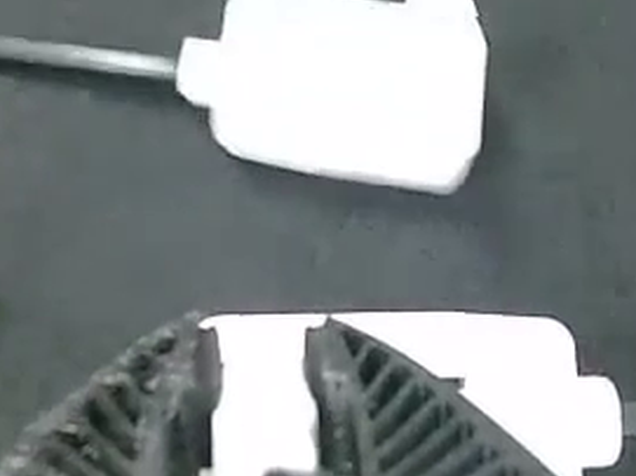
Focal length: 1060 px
What's the distance to the spot at pixel (205, 106) from the camera position?

21.1 cm.

Tell me the distance between the spot at pixel (517, 45) and the spot at pixel (205, 106).

6.8 cm.

How far is the spot at pixel (278, 102) from the spot at pixel (571, 266)?

6.6 cm.

What depth does the camera see the spot at pixel (404, 24) at?

20.3 cm.

what is distance of the spot at pixel (557, 254) to the camera

21.1 cm.

Taking depth into account, what's the distance between the spot at pixel (289, 139) and the spot at pixel (557, 254)?

5.8 cm.

Give me the depth of the spot at pixel (517, 45).

22.4 cm.

